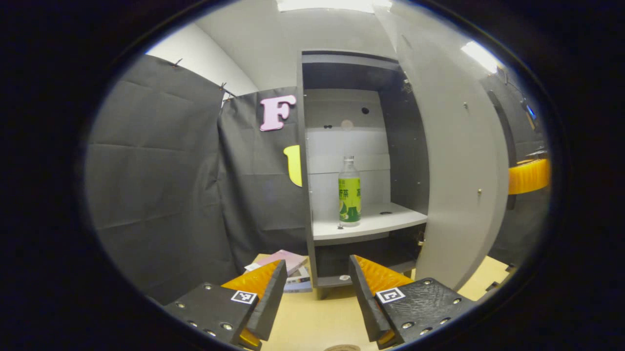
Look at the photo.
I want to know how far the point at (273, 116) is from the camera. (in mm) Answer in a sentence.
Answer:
The depth of the point at (273, 116) is 1085 mm.
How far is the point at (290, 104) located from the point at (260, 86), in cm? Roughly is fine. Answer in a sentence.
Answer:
The estimated distance from the point at (260, 86) to the point at (290, 104) is 240 cm.
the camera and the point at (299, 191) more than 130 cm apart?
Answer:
no
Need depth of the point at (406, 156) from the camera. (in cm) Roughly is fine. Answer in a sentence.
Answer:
The point at (406, 156) sits 52 cm from the camera.
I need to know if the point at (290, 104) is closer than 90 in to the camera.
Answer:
yes
